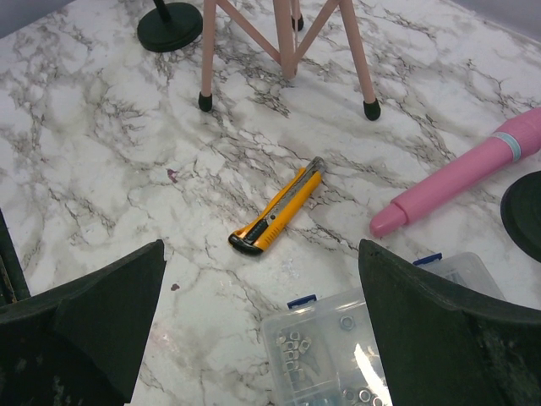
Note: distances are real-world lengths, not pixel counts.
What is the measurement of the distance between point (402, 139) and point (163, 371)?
1.209ft

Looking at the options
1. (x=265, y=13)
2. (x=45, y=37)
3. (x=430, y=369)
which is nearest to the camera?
(x=430, y=369)

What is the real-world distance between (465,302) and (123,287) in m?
0.099

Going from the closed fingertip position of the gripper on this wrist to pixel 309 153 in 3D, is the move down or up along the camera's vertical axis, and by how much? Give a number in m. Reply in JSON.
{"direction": "up", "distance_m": 0.084}

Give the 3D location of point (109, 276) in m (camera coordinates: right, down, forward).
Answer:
(-0.050, 0.022, 0.101)

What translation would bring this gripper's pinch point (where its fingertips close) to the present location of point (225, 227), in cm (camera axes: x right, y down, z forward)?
(-4.9, 0.6, 23.2)

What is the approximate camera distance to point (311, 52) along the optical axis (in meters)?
0.500

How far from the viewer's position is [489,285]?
10.79 inches

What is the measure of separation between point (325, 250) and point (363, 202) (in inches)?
2.80

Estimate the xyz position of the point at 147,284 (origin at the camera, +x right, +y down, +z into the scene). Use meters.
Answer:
(-0.049, 0.031, 0.128)

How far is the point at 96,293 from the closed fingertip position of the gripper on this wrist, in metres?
0.072

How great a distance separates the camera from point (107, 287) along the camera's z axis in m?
0.098

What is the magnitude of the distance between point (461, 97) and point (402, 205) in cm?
20.0

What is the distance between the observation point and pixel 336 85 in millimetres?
462

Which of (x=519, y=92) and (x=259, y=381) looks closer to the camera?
(x=259, y=381)

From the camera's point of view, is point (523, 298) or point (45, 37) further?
point (45, 37)

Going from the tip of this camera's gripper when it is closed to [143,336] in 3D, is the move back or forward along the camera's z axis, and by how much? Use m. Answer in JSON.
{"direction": "back", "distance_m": 0.026}

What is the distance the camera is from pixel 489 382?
0.061 meters

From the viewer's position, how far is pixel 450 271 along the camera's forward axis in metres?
0.283

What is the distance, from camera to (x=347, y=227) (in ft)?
1.187

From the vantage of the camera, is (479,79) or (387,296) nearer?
(387,296)

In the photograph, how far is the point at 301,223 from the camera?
37.1 centimetres

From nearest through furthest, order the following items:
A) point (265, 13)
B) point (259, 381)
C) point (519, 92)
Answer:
point (259, 381) < point (519, 92) < point (265, 13)

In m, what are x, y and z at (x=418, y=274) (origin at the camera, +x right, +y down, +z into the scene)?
(0.044, 0.021, 0.099)

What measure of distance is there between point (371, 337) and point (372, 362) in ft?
0.068

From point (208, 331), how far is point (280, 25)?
13.79 inches

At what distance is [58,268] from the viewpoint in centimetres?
38.5
